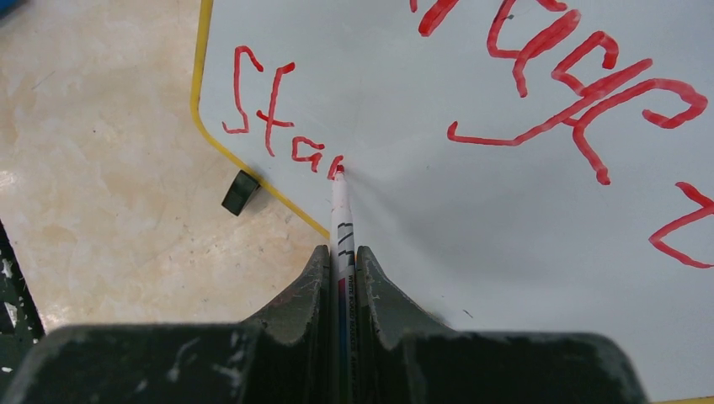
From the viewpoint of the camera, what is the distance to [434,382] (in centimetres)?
3.1

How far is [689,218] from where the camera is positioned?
0.406 feet

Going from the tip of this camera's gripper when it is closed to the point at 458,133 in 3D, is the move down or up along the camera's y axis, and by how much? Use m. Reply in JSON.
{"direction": "up", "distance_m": 0.049}

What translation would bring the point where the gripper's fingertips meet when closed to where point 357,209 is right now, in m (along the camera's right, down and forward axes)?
(0.004, -0.018, 0.055)

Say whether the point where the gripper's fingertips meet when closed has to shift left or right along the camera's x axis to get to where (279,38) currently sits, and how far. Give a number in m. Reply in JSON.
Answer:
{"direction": "left", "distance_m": 0.030}

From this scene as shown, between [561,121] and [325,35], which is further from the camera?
[325,35]

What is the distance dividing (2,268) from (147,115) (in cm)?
13.9

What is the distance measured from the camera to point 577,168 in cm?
13.2

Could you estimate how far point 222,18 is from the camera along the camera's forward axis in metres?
0.168

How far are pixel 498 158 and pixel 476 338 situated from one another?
0.124m

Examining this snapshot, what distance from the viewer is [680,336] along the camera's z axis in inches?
5.99

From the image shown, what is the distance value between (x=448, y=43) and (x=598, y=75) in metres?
0.049

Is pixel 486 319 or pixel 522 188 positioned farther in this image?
pixel 486 319

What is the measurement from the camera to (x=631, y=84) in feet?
0.360

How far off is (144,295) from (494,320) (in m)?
0.226

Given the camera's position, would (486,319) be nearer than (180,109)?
Yes

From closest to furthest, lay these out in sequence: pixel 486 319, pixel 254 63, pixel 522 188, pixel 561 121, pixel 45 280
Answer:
pixel 561 121 → pixel 522 188 → pixel 254 63 → pixel 486 319 → pixel 45 280

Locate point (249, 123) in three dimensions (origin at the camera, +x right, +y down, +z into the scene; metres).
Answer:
(-0.060, -0.045, 0.202)

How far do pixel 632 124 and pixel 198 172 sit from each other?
241mm

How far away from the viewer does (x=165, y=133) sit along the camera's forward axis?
251mm

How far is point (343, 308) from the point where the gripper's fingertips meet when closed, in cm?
4.2

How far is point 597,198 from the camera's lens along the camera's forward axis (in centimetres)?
13.5

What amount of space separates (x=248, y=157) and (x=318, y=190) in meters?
0.050

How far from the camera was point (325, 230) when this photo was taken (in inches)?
9.14

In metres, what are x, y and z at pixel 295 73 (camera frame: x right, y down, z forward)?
(-0.029, -0.060, 0.167)

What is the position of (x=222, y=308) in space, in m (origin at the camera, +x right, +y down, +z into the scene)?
(-0.092, 0.071, 0.248)

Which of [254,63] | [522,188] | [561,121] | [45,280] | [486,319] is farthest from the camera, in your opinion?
[45,280]
